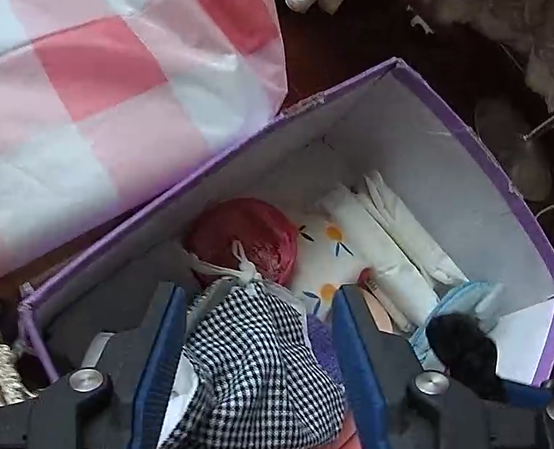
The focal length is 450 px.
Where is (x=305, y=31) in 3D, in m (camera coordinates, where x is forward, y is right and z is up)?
(1.221, 0.087, 0.550)

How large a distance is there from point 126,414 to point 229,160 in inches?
6.31

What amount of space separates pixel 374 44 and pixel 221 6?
124.7cm

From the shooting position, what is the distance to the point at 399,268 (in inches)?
13.47

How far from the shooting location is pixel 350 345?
0.332ft

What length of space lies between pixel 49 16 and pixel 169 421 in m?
0.208

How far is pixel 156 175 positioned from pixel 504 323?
317 mm

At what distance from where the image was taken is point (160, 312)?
0.105 meters

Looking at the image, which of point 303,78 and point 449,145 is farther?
point 303,78

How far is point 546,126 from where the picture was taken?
1325mm

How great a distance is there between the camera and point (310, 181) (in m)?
0.354

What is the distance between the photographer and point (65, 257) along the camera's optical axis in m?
0.186

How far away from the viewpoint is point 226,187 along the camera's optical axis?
0.884ft

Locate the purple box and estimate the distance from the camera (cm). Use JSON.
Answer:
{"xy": [411, 87], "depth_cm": 31.4}

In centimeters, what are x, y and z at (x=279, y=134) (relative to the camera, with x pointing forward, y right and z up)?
(25.4, 0.2, 5.1)

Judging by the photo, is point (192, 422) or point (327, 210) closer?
point (192, 422)

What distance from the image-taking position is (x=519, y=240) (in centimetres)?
32.9

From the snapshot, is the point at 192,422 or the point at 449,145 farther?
the point at 449,145

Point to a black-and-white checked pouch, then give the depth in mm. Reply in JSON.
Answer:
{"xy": [257, 389], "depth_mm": 198}
